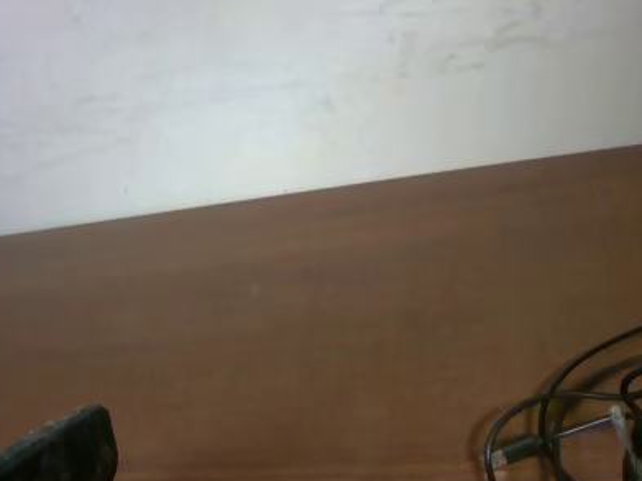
Compute the norm of the vector from the spot at (447, 199) to the spot at (483, 421). Measure in centimeters. 29.4 centimetres
Give me the range from the camera to the spot at (447, 199). Measure in centimeters. 54.7 centimetres
what depth is the spot at (621, 384) at
Measure in centimeters. 29.2 centimetres
